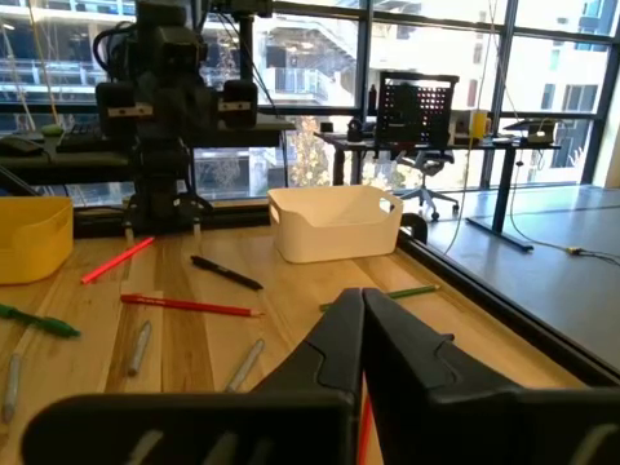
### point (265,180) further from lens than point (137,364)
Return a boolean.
true

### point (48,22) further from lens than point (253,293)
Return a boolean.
true

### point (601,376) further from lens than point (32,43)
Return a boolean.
false

